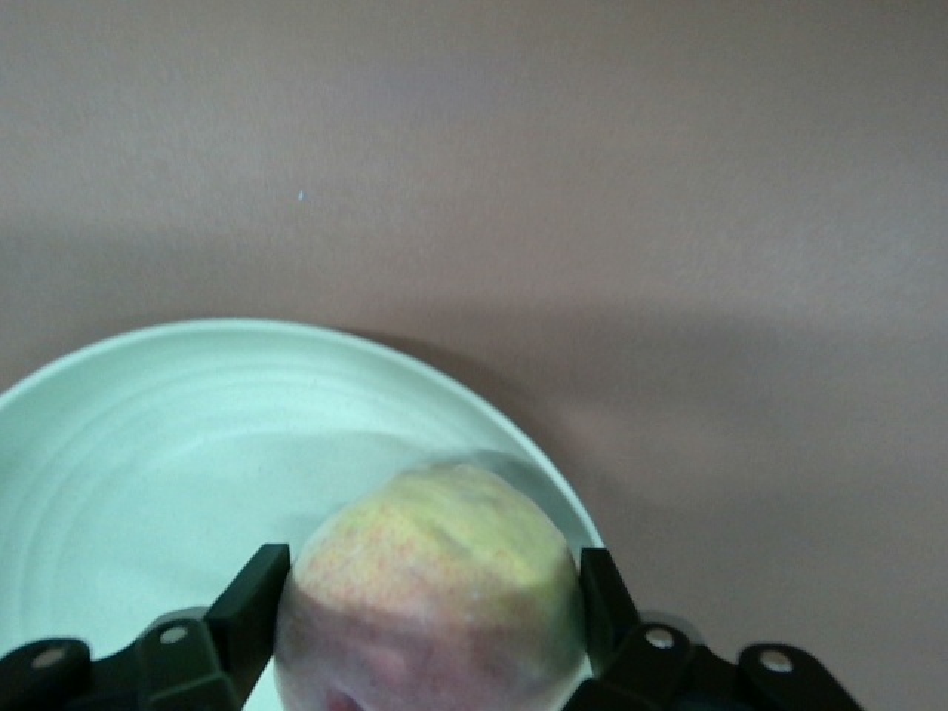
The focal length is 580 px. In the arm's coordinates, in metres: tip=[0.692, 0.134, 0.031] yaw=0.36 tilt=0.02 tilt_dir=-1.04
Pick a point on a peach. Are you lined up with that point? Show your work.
Peach: pixel (433, 599)
Going straight down, the gripper lands at: (440, 566)
Gap right in the picture ≈ 0.001 m
Gap up in the picture ≈ 0.017 m, ignoring height (the point only appears below the landing spot because of the viewpoint)
Picture right, in the arm's axes = (cos(yaw), sin(yaw)) = (cos(0.36), sin(0.36)) = (0.936, 0.352)
Picture up, in the arm's axes = (-sin(yaw), cos(yaw)) = (-0.352, 0.936)
Move = gap right * picture right + gap up * picture up = 0.001 * (0.936, 0.352) + 0.017 * (-0.352, 0.936) = (-0.005, 0.016) m
Goal = tip + move = (0.692, 0.134) + (-0.005, 0.016) = (0.687, 0.150) m
Length of the move = sqrt((-0.005)^2 + 0.016^2) = 0.017 m
Lined up (within 0.02 m)? 0.017 < 0.02, so yes
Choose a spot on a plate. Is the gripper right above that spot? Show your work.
Plate: pixel (172, 448)
Going straight down, the gripper lands at: (440, 566)
Gap right in the picture ≈ -0.087 m
Gap up in the picture ≈ 0.028 m
Picture right, in the arm's axes = (cos(yaw), sin(yaw)) = (cos(0.36), sin(0.36)) = (0.936, 0.352)
Picture up, in the arm's axes = (-sin(yaw), cos(yaw)) = (-0.352, 0.936)
Move = gap right * picture right + gap up * picture up = -0.087 * (0.936, 0.352) + 0.028 * (-0.352, 0.936) = (-0.091, -0.004) m
Goal = tip + move = (0.692, 0.134) + (-0.091, -0.004) = (0.601, 0.130) m
Length of the move = sqrt((-0.091)^2 + (-0.004)^2) = 0.091 m
Lined up (within 0.02 m)? 0.091 >= 0.02, so no
